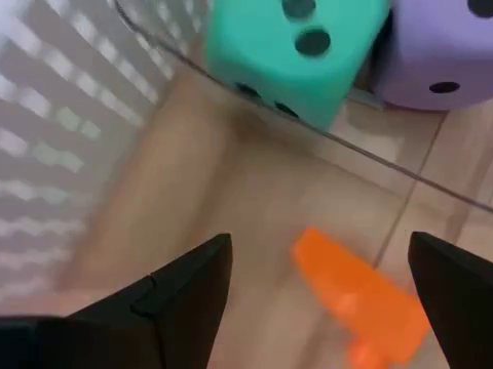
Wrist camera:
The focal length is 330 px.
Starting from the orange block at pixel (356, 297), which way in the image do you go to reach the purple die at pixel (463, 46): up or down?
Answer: up
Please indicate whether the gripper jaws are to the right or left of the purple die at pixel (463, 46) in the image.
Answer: left
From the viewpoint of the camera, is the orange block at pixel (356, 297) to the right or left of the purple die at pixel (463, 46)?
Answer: left
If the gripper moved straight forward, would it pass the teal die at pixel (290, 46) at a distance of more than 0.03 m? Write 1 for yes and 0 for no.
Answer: 1
